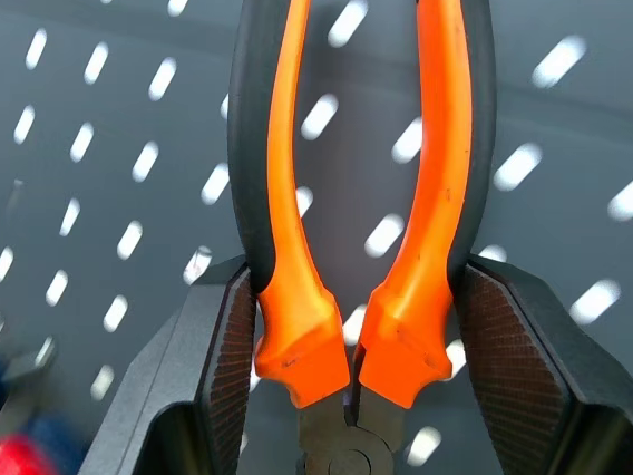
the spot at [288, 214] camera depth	8.3 cm
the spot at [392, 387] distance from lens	9.0 cm
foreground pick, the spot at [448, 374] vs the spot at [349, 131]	the spot at [448, 374]
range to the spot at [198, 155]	12.4 cm
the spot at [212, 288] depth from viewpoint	7.8 cm
